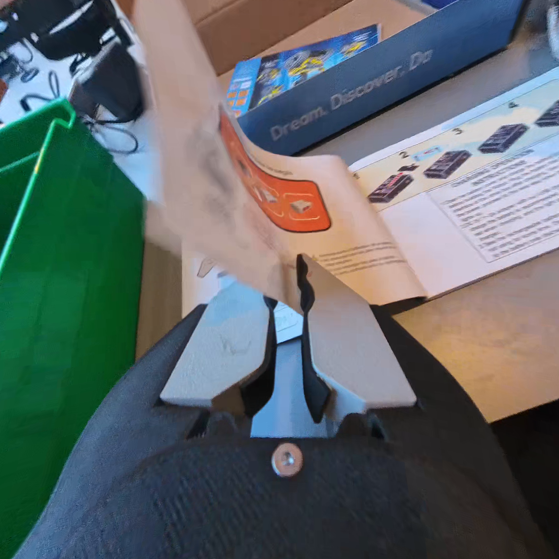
Input: How far from the camera would you say the spot at pixel [423, 158] is? Reply in plain English.
Output: Roughly 20.3 centimeters.
Input: How far from the camera would you say the tabletop at [482, 322] is? Reply in plain English.
Output: Roughly 14.7 centimeters.
Input: How far from the camera would you say the spot at pixel [554, 372] is? Reply in plain English.
Output: Roughly 12.7 centimeters.
Input: How far from the camera would you say the spot at pixel [387, 156] is? Reply in plain English.
Output: Roughly 21.6 centimeters.
Input: How far from the camera would you say the spot at pixel [187, 143] is? Reply in plain English.
Output: Roughly 6.9 centimeters.
